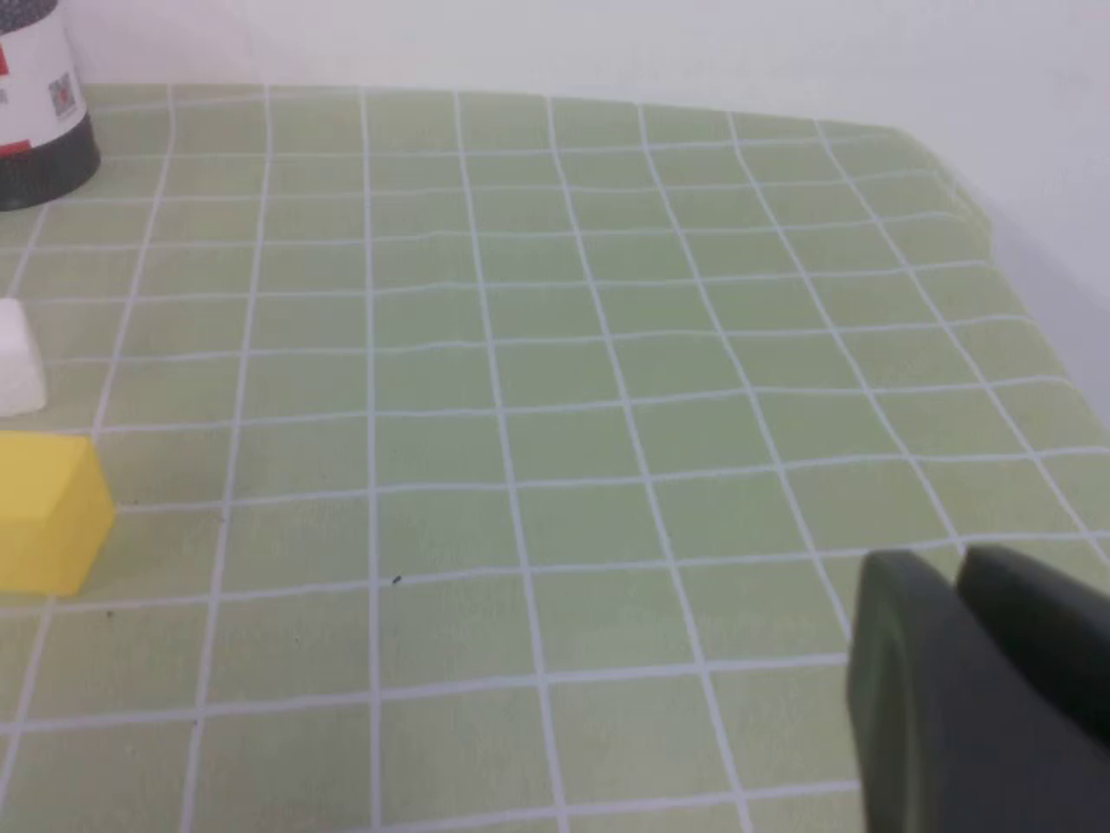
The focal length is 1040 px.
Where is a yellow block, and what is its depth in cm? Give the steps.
Location: (56, 502)
Endpoints: (57, 436), (57, 594)
Size in the image = 594 - 436 = 158 px
Actual size ≈ 4.8 cm
Depth = focal length · actual size / size in the image = 1040 · 4.8 / 158 = 31.6 cm
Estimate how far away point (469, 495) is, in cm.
36.5
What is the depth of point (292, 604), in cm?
32.5
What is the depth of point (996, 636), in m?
0.094
